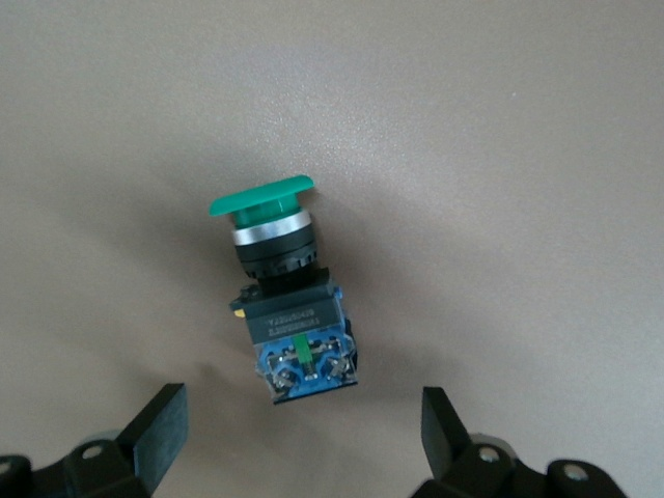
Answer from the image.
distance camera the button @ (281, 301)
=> about 14.3cm
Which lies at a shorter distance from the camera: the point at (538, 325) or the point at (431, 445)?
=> the point at (431, 445)
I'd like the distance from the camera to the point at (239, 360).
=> about 17.3cm
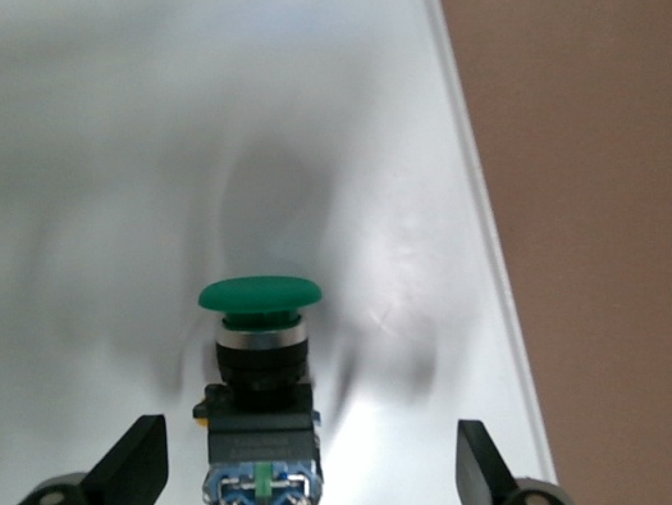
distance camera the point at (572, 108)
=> about 25.4cm
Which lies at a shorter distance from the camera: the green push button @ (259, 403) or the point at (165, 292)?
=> the green push button @ (259, 403)
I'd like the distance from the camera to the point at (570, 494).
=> about 26.2cm
